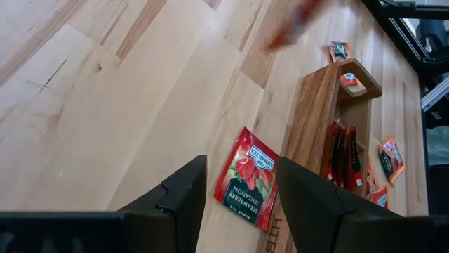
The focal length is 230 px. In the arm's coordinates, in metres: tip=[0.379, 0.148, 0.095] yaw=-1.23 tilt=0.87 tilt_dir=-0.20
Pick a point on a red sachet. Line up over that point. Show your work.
Red sachet: at (247, 186)
Spot straight below the gripper: (181, 186)
Gap right in the picture ~ 0.063 m
Gap up in the picture ~ 0.004 m
Picture right, in the arm's axes = (cos(yaw), sin(yaw)) = (cos(-1.23), sin(-1.23)) = (0.334, -0.942)
Picture up, in the arm's axes = (-sin(yaw), cos(yaw)) = (0.942, 0.334)
Move = gap right * picture right + gap up * picture up = 0.063 * (0.334, -0.942) + 0.004 * (0.942, 0.334) = (0.025, -0.058) m
Goal = tip + move = (0.379, 0.148) + (0.025, -0.058) = (0.404, 0.090) m
Distance to move = sqrt(0.025**2 + (-0.058)**2) = 0.063 m
Already lined up (within 0.02 m)? 0.063 >= 0.02, so no
